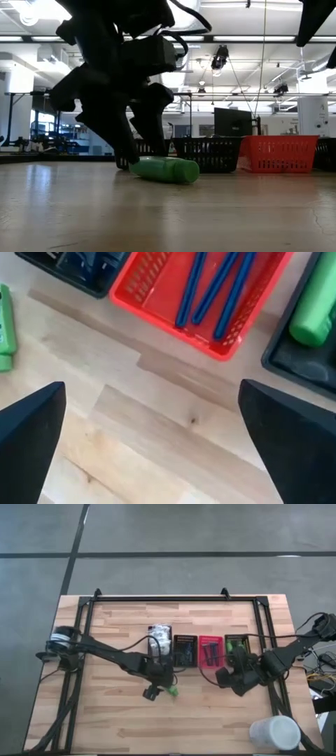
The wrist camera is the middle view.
To center the gripper's aim on the red bin at x=235, y=282, which vertical direction in the camera picture? Up.
How far ahead along the tool axis is the red bin at x=235, y=282 from the TCP? Use meters. Round it. 0.16 meters.
Is the red bin at x=235, y=282 on the left or right of the gripper as seen in the photo? Right.
